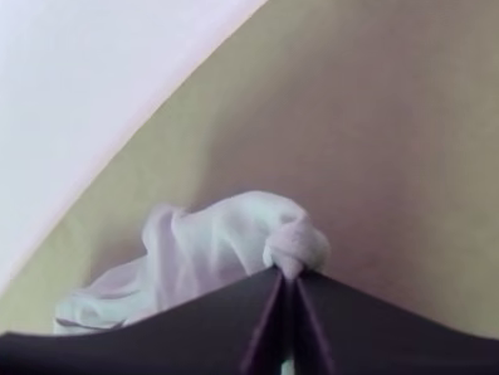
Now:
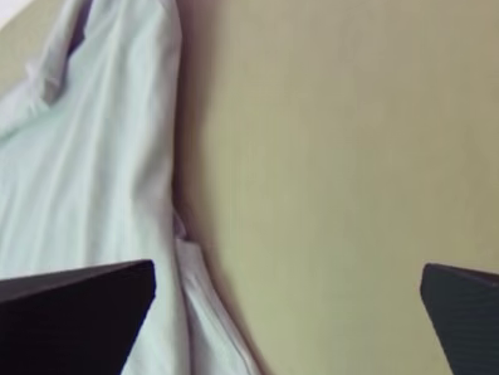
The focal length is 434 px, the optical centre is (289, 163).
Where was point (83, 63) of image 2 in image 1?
hidden
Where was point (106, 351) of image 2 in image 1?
on the gripper
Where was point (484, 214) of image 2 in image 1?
out of view
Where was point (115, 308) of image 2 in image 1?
on the gripper
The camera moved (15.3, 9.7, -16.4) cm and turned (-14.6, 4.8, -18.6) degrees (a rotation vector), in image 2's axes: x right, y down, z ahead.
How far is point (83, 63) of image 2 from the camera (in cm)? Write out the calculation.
In image 1: hidden, so can't triangulate
Estimated depth ≈ 39.0 cm
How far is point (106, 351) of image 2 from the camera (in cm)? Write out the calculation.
In image 1: it moves with the camera, so can't triangulate
Estimated depth ≈ 7.7 cm
